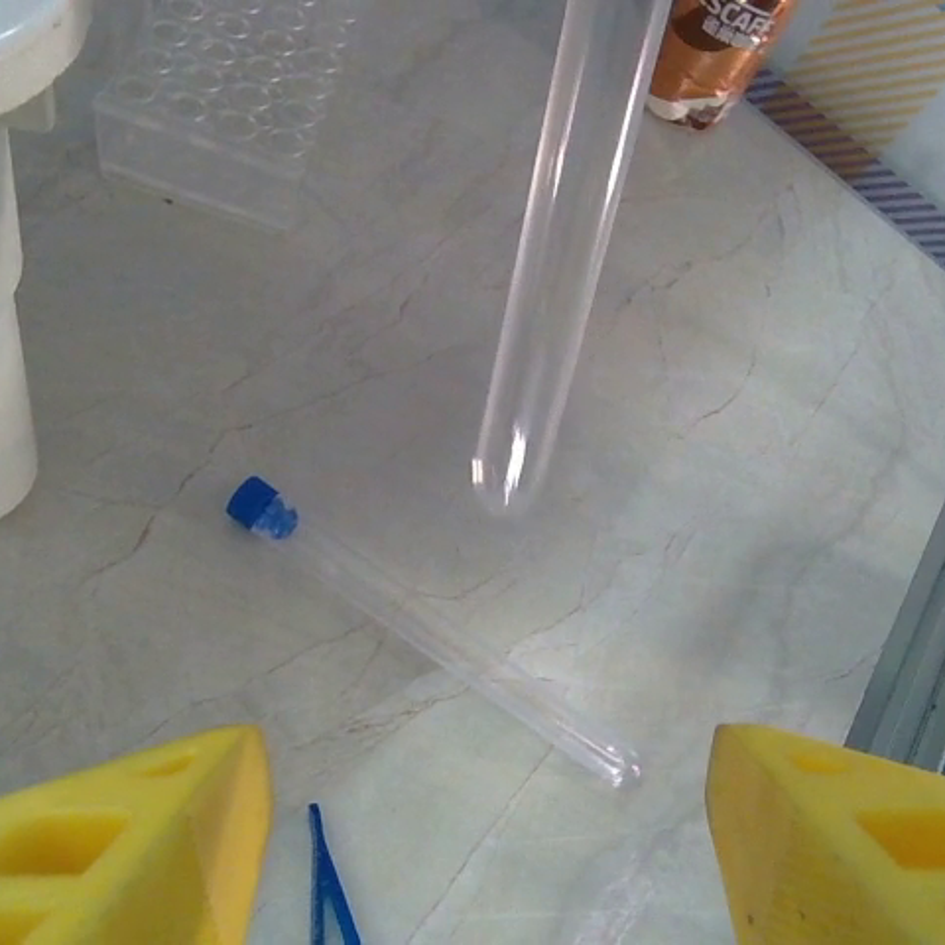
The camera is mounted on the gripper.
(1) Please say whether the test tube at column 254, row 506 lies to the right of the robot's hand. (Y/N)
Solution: N
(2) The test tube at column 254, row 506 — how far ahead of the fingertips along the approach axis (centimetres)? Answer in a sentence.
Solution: Along the gripper's pointing direction, the test tube at column 254, row 506 lies ahead of the fingertips by 15.2 cm.
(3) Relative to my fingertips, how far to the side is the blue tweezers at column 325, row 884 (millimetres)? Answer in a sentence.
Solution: The lateral move that lines the hand up with the blue tweezers at column 325, row 884 is 45 mm left.
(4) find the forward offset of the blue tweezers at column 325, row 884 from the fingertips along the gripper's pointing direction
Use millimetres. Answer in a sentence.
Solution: In the gripper's forward direction, the gap from the tips to the blue tweezers at column 325, row 884 measures 75 mm.
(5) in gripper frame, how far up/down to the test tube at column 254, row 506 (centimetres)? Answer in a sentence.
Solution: For the arm to point straight at the test tube at column 254, row 506, its up/down shift in the gripper's frame is 4.6 cm down.
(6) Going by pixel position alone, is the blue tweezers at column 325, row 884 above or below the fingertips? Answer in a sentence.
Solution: In the camera image, the blue tweezers at column 325, row 884 is below the fingertips.
